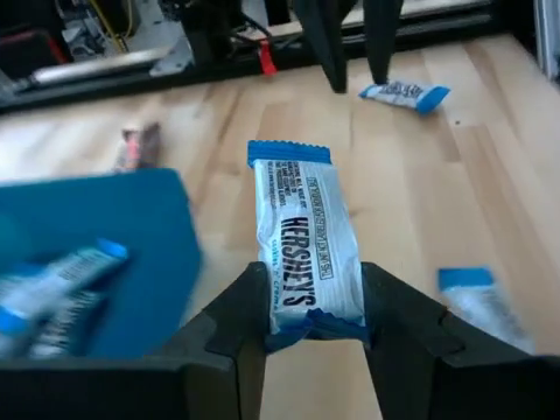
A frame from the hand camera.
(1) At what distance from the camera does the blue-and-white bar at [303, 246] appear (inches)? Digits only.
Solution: 4.3
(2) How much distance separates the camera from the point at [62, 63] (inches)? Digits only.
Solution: 139.1
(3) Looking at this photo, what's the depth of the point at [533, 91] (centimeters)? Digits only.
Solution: 33.5
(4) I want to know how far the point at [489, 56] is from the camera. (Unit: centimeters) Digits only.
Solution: 39.7
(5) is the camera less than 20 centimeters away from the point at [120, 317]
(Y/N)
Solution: N.
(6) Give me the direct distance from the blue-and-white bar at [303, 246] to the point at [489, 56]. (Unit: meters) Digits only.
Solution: 0.397
